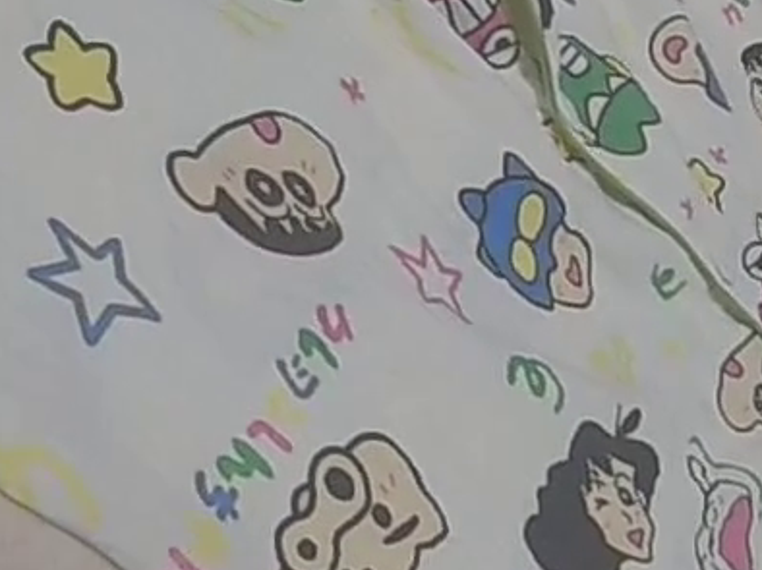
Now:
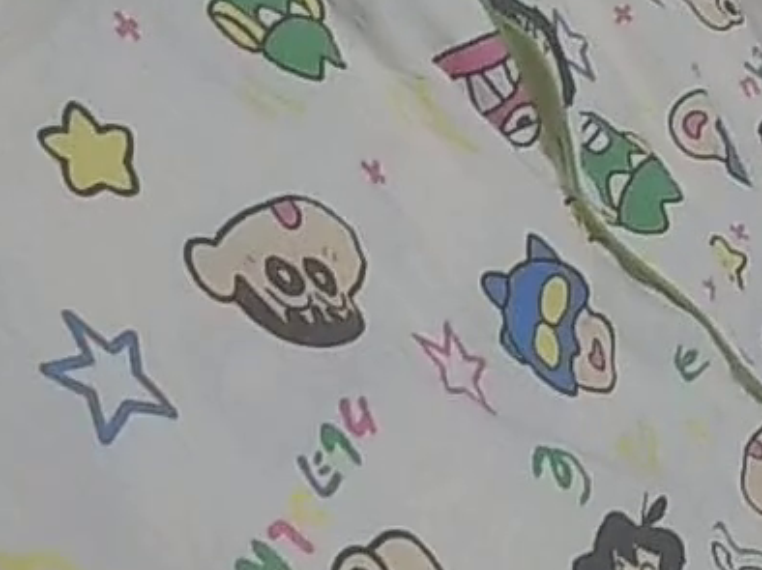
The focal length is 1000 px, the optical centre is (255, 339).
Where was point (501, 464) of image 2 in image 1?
[477, 372]
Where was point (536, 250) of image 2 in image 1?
[513, 168]
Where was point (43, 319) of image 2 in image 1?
[30, 227]
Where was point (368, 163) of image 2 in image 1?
[347, 81]
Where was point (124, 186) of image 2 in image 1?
[108, 101]
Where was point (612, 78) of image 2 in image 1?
[591, 2]
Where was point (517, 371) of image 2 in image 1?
[493, 284]
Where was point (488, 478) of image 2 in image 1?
[463, 385]
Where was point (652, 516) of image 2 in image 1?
[627, 428]
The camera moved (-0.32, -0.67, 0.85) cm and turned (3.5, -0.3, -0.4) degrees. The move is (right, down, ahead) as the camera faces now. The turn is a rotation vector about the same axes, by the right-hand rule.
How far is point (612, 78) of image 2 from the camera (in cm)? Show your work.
Match in image 1: (591, 2)
Lens distortion: too large to triangulate
Depth by eye ≈ 35.4 cm
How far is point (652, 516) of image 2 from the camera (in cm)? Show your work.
Match in image 1: (627, 428)
Lens distortion: too large to triangulate
Depth by eye ≈ 27.0 cm
